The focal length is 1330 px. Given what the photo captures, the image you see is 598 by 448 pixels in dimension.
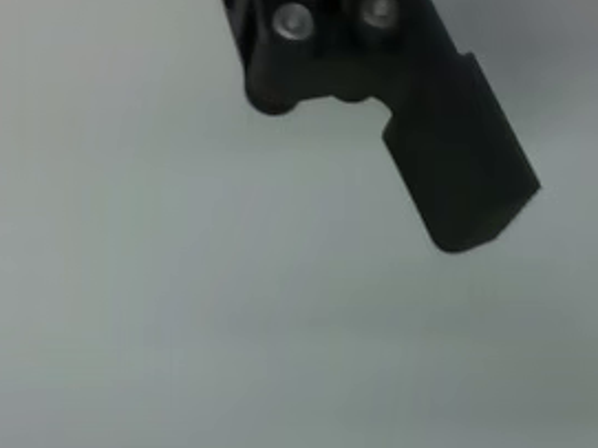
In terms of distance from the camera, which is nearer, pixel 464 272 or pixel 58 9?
pixel 464 272

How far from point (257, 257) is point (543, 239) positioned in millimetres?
52

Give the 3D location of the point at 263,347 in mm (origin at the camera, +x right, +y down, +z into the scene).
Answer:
(-6, 22, 237)

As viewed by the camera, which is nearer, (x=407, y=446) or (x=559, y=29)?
(x=407, y=446)

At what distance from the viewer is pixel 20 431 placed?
0.234 metres

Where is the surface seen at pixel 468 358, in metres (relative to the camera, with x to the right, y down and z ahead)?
(0.030, 0.024, 0.232)

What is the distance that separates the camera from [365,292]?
23.9cm

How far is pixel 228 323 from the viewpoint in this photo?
23.9 centimetres

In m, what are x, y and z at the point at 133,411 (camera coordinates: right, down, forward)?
(-0.029, 0.033, 0.234)

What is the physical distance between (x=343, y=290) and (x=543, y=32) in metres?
0.067

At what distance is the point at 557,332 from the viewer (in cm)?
23.3

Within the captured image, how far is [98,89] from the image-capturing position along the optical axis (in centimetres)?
26.5

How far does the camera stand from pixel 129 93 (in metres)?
0.264

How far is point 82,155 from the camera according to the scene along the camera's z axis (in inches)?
10.17

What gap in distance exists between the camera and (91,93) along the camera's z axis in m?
0.264

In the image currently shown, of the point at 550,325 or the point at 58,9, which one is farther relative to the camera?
the point at 58,9

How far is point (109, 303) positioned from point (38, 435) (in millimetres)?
27

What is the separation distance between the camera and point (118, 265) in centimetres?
24.7

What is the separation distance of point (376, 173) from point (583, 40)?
0.049 metres
